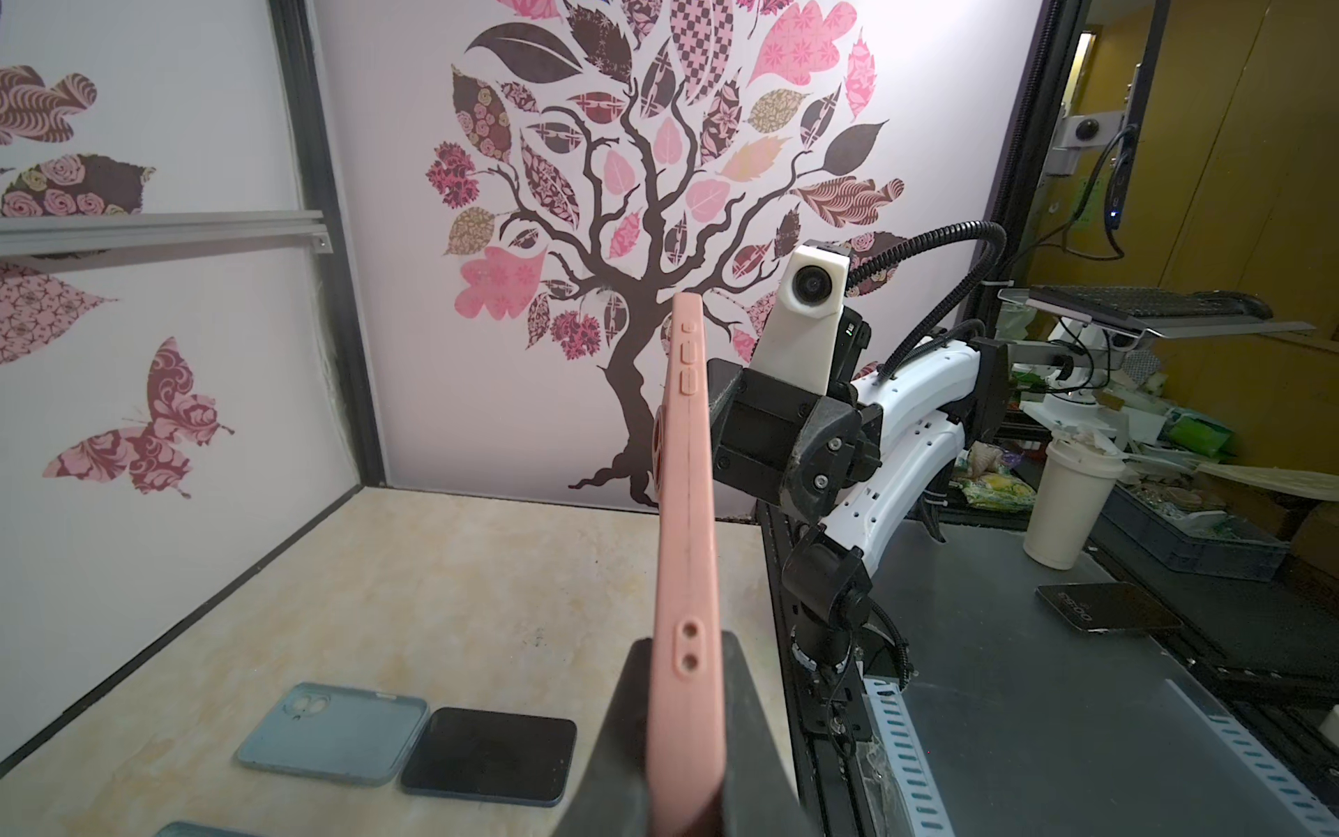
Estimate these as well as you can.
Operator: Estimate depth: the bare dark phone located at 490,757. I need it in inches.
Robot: 17.4 inches.
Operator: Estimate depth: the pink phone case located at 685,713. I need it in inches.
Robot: 2.5 inches.
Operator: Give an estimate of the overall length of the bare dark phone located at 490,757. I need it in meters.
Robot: 0.148 meters.
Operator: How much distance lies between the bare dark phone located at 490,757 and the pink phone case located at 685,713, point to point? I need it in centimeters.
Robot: 50.0 centimeters.
